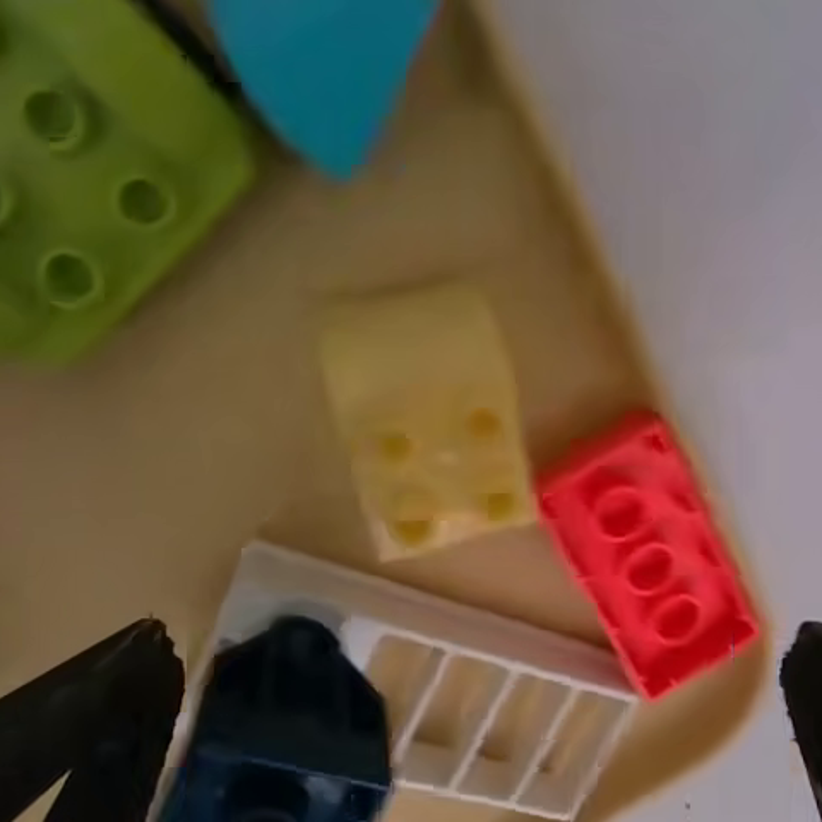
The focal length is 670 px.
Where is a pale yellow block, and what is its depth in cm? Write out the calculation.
Pixel: (428, 422)
Opposite edges: (397, 293), (459, 542)
Apparent span = √((459 − 397)² + (542 − 293)²) = 257 px
Real span ≈ 5.2 cm
Depth = focal length × real span / apparent span = 670 × 5.2 / 257 = 13.6 cm
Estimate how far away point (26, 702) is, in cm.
6.7
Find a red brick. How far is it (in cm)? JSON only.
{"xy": [649, 553], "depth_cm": 15.8}
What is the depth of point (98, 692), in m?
0.075
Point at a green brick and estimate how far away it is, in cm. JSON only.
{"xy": [59, 190], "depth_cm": 10.2}
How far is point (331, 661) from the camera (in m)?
0.133
